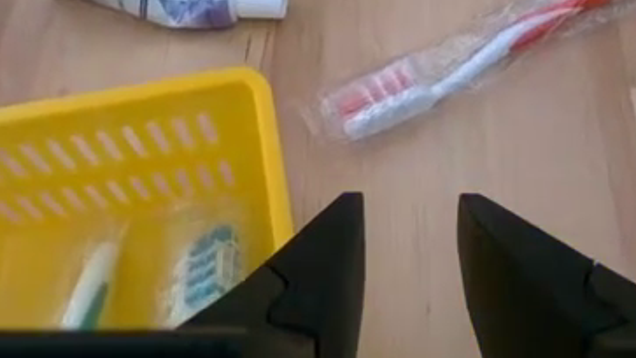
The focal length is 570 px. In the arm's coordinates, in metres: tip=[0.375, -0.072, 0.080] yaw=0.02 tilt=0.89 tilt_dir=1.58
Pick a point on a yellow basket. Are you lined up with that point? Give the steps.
Yellow basket: at (7, 181)
Spot straight below the gripper: (394, 316)
Offset right in the image ~ -0.113 m
Offset up in the image ~ 0.031 m
Image right, in the arm's axes = (cos(yaw), sin(yaw)) = (cos(0.02), sin(0.02)) = (1.000, 0.020)
Image up, in the arm's axes = (-sin(yaw), cos(yaw)) = (-0.020, 1.000)
Move = offset right * image right + offset up * image up = -0.113 * (1.000, 0.020) + 0.031 * (-0.020, 1.000) = (-0.114, 0.029) m
Goal = tip + move = (0.375, -0.072) + (-0.114, 0.029) = (0.261, -0.043) m
Distance to move = sqrt((-0.114)**2 + 0.029**2) = 0.118 m
Lined up (within 0.02 m)? 0.118 >= 0.02, so no
